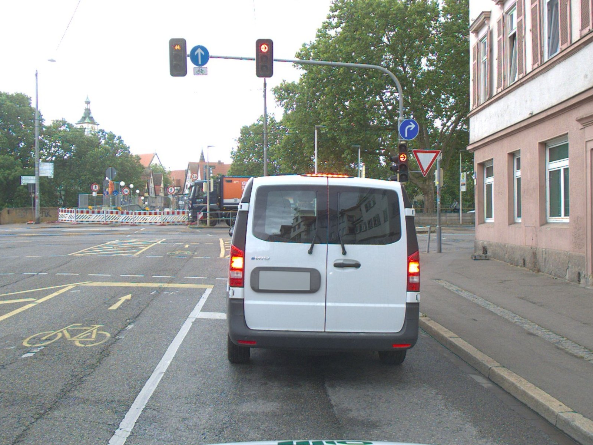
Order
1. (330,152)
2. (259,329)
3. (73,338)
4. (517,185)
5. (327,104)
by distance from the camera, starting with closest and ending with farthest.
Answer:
(259,329) → (73,338) → (517,185) → (327,104) → (330,152)

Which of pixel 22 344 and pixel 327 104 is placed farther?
pixel 327 104

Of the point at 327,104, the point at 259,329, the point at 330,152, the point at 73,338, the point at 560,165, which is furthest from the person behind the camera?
the point at 330,152

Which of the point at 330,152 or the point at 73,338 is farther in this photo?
the point at 330,152

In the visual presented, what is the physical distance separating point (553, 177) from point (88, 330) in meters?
11.0

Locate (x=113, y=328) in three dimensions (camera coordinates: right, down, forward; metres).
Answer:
(-2.43, 1.33, 7.94)

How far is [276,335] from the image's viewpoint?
535 centimetres

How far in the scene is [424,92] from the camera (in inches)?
2049

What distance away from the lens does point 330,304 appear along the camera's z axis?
5404 mm

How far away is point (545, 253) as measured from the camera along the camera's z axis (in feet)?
45.3

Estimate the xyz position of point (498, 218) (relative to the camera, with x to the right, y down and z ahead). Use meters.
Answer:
(5.81, -0.11, 17.27)

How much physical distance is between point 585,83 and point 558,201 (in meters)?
3.11

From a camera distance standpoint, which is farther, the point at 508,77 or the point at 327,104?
the point at 327,104

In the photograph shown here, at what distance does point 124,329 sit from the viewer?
7.73 metres

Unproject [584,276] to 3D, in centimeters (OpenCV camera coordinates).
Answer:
(569, 101, 1188)

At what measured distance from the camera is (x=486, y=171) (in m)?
19.0

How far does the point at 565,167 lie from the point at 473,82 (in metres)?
7.05

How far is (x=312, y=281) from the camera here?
5.50 m

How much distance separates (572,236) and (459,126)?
1491 inches

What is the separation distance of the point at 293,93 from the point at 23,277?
34.3 metres

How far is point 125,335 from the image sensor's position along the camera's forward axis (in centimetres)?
743

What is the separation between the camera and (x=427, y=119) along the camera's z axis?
43.7m

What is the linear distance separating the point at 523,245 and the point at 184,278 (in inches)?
336
